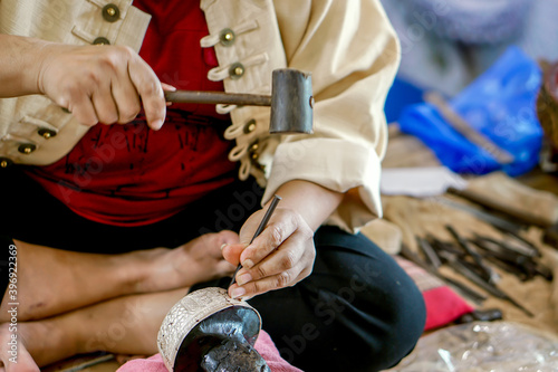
Comparing the embossed silver rim at (191, 318) and pixel (39, 274), the more distant object is pixel (39, 274).
The depth at pixel (181, 163) is 106.0 cm.
In this image, the depth of pixel (189, 265) is roughly 108.9 cm.
The depth of pixel (228, 151) is 110.7 cm.
